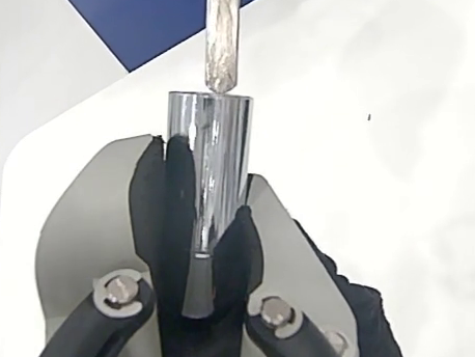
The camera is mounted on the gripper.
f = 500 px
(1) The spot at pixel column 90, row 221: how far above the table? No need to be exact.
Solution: It's 30 cm up.
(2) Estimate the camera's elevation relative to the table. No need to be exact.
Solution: The camera is at 36 cm.
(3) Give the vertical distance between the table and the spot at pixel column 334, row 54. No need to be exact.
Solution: Its height is 0 cm.
